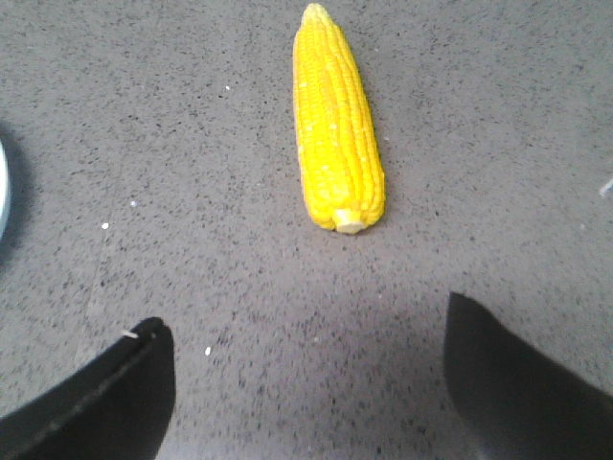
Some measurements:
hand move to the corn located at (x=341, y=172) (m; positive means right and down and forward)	(+0.018, -0.001, +0.166)
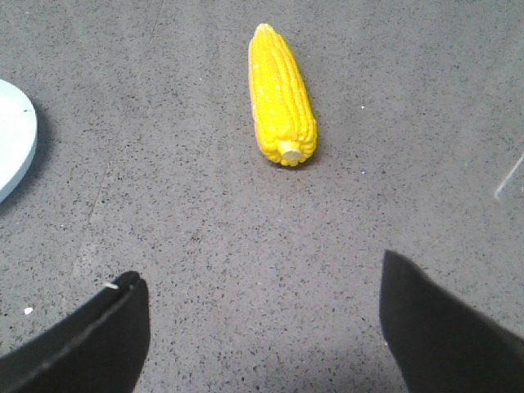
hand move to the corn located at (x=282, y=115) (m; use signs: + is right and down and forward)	(+0.014, -0.012, +0.221)
